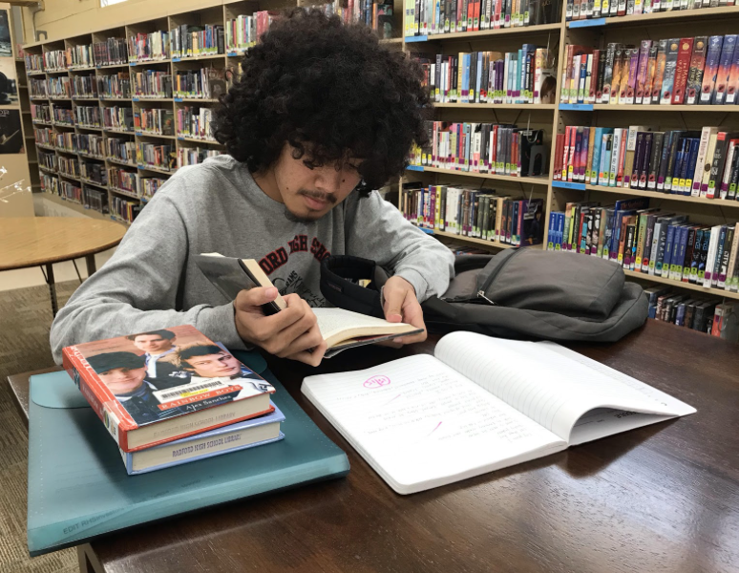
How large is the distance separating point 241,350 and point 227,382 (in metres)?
0.29

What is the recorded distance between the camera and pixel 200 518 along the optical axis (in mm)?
569

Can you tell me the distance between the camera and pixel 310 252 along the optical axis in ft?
4.45

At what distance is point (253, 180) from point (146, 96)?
487 cm

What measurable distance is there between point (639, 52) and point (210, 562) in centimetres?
255

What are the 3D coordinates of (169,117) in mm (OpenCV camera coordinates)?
(-1778, -1498, 5328)

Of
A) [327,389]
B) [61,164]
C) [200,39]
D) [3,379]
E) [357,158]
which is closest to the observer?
[327,389]

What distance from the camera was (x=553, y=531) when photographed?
0.56 meters

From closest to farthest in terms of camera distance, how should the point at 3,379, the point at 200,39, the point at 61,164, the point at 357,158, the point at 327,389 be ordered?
the point at 327,389, the point at 357,158, the point at 3,379, the point at 200,39, the point at 61,164

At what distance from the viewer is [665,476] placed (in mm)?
657

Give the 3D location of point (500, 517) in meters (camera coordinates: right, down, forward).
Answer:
(0.13, 0.22, 0.58)

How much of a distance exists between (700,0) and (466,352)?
2.06 meters

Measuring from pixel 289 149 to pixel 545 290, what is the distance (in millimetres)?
553

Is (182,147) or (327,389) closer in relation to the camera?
(327,389)

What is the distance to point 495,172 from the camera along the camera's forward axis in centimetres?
306

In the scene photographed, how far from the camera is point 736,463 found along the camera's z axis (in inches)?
26.9

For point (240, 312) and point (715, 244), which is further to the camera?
point (715, 244)

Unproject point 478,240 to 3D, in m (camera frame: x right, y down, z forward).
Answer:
(0.58, -0.25, 3.20)

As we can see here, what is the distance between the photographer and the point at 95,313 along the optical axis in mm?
917

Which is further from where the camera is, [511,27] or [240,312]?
[511,27]

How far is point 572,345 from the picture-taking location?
3.44 ft

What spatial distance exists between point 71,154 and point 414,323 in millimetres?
8167

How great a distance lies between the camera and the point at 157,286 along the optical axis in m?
1.05
